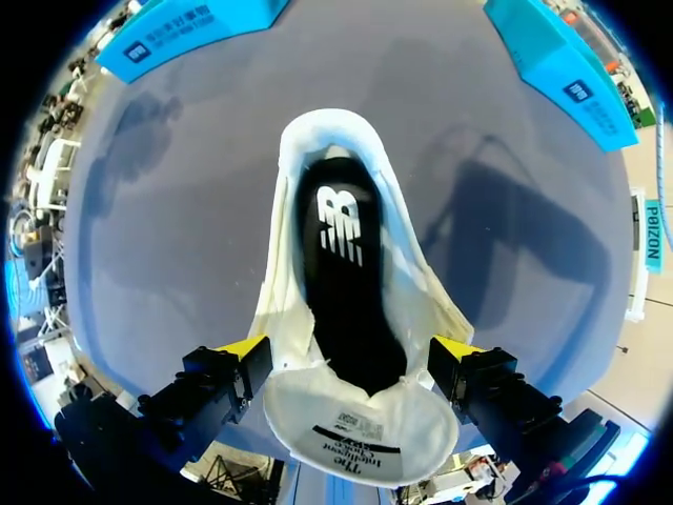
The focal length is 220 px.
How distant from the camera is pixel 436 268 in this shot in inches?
8.10

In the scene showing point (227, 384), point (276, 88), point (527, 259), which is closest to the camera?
point (227, 384)

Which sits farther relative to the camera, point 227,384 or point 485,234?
point 485,234

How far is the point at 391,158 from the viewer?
195 mm

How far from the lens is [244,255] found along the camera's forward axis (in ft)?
0.644

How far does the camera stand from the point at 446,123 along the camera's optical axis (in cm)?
19.4

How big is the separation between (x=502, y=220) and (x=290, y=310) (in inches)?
9.16

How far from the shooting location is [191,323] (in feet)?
0.651

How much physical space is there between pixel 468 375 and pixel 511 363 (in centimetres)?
1.9

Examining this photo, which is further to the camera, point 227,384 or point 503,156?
point 503,156

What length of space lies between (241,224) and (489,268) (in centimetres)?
26.1

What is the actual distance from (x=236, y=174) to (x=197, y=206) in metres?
0.057

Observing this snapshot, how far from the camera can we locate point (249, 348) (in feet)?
0.272

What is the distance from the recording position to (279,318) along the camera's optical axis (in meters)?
0.113

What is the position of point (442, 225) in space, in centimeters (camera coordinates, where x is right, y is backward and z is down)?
(8.9, -20.2, -3.2)

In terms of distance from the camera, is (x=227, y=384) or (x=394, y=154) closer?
(x=227, y=384)

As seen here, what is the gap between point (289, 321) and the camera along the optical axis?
11.8cm

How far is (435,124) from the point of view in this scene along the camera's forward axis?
0.636ft

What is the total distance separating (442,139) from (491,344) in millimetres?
243

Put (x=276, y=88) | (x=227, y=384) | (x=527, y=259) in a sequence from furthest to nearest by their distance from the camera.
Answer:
1. (x=527, y=259)
2. (x=276, y=88)
3. (x=227, y=384)

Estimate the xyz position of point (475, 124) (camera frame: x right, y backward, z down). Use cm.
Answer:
(14.7, -19.5, -15.8)

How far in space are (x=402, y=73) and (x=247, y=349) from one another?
29.7cm

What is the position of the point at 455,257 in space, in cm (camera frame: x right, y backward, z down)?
(10.5, -20.5, -0.2)
